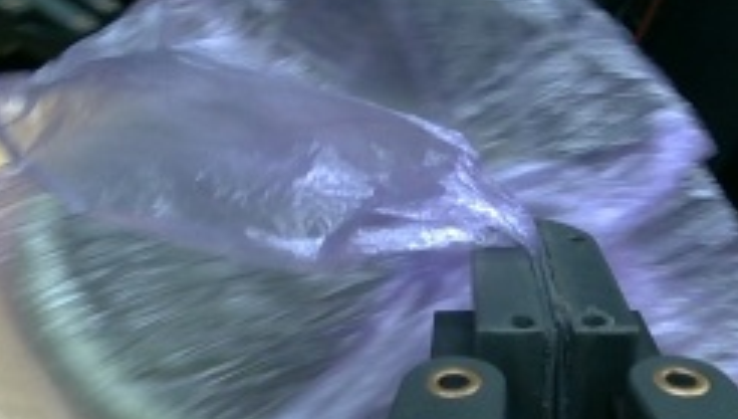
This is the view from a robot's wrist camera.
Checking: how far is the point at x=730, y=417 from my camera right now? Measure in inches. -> Roughly 2.3 in.
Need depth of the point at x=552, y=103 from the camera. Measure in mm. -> I'd say 150 mm.
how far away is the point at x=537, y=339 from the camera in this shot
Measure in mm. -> That's 75 mm.
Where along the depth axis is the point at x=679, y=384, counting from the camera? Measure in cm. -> The depth is 6.5 cm.
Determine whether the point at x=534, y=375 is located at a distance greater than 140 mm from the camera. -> nope
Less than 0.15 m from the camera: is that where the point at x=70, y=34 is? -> nope
